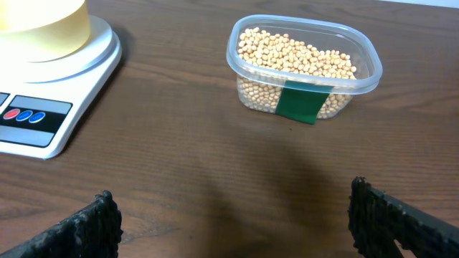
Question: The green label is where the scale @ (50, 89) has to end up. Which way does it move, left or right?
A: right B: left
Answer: A

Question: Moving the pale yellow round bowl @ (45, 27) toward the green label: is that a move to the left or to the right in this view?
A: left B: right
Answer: B

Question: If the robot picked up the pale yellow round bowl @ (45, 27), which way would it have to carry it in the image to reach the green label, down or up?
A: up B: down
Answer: B

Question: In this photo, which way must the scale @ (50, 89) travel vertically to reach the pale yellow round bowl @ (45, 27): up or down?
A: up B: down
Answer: A

